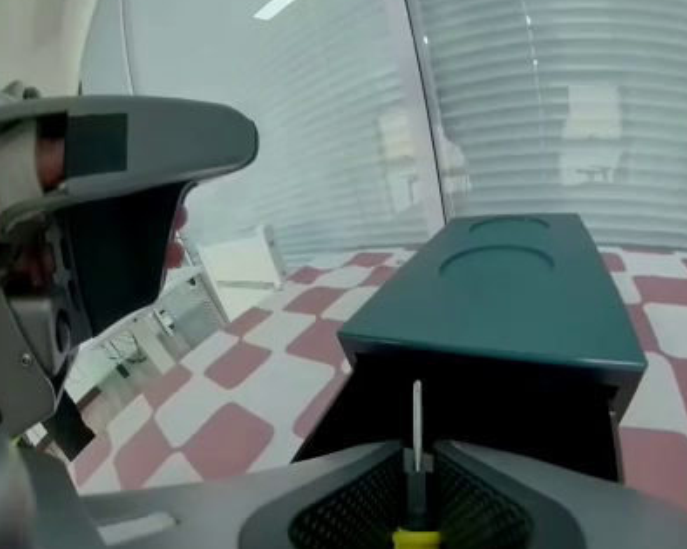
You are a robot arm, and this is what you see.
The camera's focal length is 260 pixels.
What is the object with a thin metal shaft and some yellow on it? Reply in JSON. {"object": "screwdriver"}
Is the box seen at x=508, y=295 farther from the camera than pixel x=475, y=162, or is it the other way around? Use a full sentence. When the box seen at x=508, y=295 and pixel x=475, y=162 are compared by camera distance, the farther is pixel x=475, y=162.
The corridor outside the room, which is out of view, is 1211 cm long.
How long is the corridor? The corridor is 1211 cm long.
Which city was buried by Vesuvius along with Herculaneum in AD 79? Pompeii was buried along with Herculaneum when Vesuvius erupted in AD 79.
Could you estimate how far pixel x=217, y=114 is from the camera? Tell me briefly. The distance from the camera to pixel x=217, y=114 is 4.0 inches.
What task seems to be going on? A gripper seems to be putting a screwdriver into a dark green box or taking it out.
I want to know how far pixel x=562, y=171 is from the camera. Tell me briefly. From the lens, pixel x=562, y=171 is about 10.7 inches away.
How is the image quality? Somewhat soft and blurry, with wide-angle distortion.
